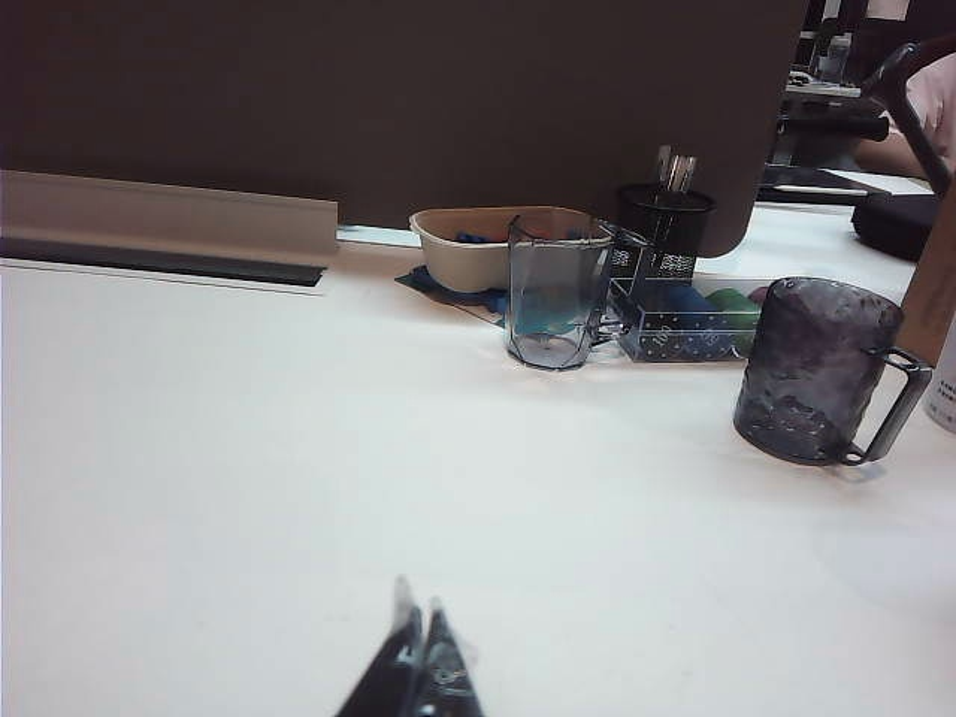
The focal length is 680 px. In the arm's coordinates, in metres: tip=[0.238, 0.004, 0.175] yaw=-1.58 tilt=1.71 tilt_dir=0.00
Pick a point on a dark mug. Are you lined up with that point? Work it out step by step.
Dark mug: pixel (816, 375)
Going straight down, the gripper lands: below the image
Error right in the image ≈ 0.204 m
Error up in the image ≈ 0.294 m
Image right, in the arm's axes = (cos(yaw), sin(yaw)) = (cos(-1.58), sin(-1.58)) = (-0.009, -1.000)
Image up, in the arm's axes = (-sin(yaw), cos(yaw)) = (1.000, -0.009)
Move = error right × image right + error up × image up = 0.204 × (-0.009, -1.000) + 0.294 × (1.000, -0.009) = (0.292, -0.207) m
Target = tip + move = (0.238, 0.004) + (0.292, -0.207) = (0.530, -0.203) m
Length of the move = √(0.292² + (-0.207)²) = 0.358 m
Lined up (within 0.02 m)? 0.358 ≥ 0.02, so no
